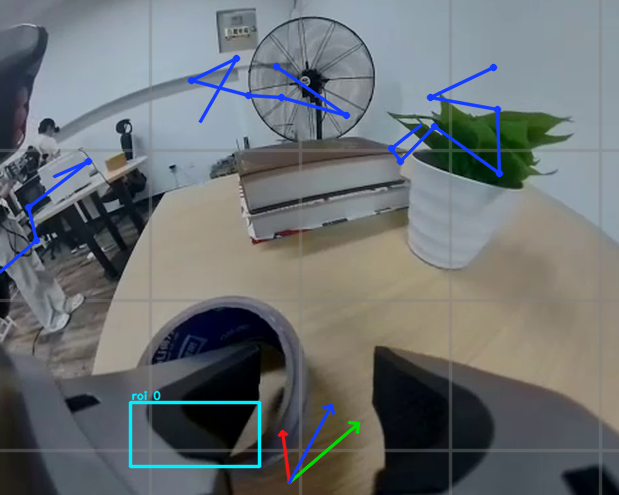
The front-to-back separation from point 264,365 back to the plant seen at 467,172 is 0.03 meters.
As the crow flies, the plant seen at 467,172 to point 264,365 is 0.23 meters.
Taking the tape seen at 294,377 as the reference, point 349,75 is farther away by 0.83 meters.
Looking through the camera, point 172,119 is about 1.87 meters away.
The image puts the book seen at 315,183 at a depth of 0.22 meters.
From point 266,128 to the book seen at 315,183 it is 2.63 meters.
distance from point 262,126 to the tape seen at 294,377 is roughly 2.81 meters
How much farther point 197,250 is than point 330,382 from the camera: 0.12 meters.
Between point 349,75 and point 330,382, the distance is 1.34 meters.
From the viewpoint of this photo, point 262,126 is 2.29 meters away.
